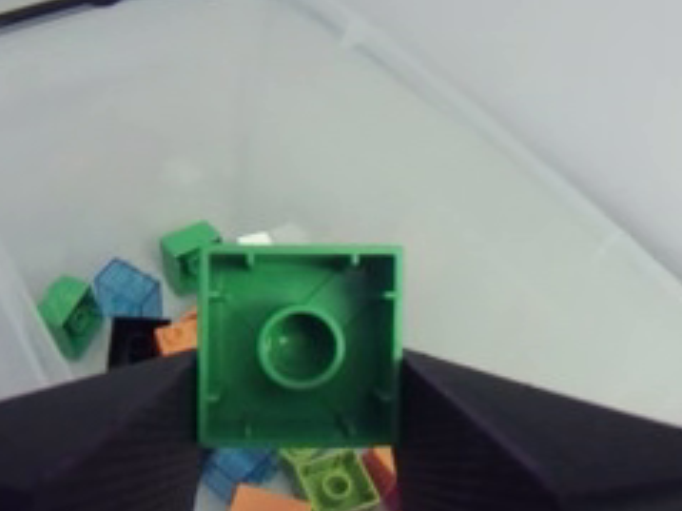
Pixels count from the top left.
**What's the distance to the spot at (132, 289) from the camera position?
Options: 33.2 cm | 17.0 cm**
33.2 cm

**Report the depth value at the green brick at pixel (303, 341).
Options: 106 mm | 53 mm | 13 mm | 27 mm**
106 mm

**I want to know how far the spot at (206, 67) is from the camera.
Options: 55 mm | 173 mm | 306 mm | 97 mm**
306 mm

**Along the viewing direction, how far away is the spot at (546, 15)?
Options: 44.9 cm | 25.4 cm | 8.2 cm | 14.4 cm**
44.9 cm

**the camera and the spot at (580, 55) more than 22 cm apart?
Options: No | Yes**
Yes

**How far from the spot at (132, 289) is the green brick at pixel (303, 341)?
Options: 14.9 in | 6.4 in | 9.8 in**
9.8 in

